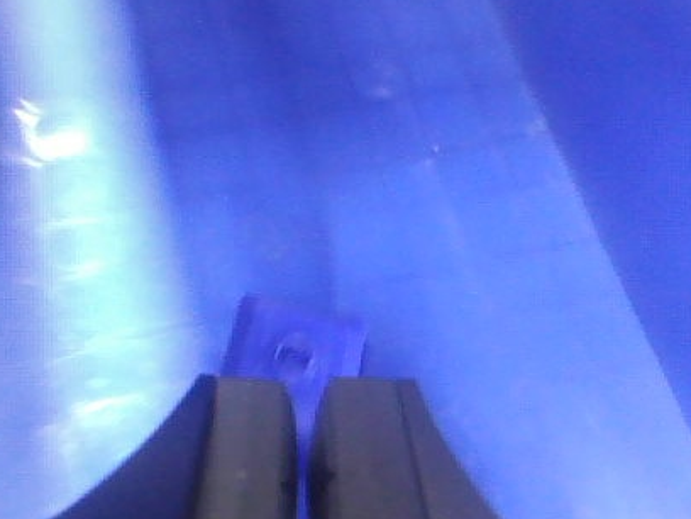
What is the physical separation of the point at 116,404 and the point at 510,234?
19.1cm

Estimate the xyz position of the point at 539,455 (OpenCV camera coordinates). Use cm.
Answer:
(7.7, 7.8, 34.6)

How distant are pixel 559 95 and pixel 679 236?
99 millimetres

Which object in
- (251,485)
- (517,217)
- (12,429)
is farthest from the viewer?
(517,217)

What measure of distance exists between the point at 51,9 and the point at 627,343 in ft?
1.067

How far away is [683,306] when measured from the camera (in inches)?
13.86

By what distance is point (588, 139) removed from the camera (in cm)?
39.4

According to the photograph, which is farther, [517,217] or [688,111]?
[517,217]

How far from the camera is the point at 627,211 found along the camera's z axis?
37.5 cm

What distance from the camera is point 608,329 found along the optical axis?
0.374 meters

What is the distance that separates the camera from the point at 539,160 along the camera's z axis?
1.359 ft

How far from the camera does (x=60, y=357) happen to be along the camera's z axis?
34.2 cm

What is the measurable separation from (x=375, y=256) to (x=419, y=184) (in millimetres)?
46

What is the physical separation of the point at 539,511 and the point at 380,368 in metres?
0.082

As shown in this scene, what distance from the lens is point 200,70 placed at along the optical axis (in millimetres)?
421

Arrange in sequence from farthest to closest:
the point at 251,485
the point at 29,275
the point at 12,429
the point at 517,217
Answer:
the point at 517,217, the point at 29,275, the point at 12,429, the point at 251,485

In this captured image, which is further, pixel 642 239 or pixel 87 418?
pixel 642 239

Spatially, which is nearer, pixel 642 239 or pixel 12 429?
pixel 12 429

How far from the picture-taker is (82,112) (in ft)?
1.317

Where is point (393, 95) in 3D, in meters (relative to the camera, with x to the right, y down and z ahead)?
(0.024, -0.083, 0.426)

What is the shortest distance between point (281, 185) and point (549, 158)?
0.131 meters

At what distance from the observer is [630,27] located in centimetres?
35.2

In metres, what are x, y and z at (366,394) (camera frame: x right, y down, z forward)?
(0.003, 0.017, 0.109)
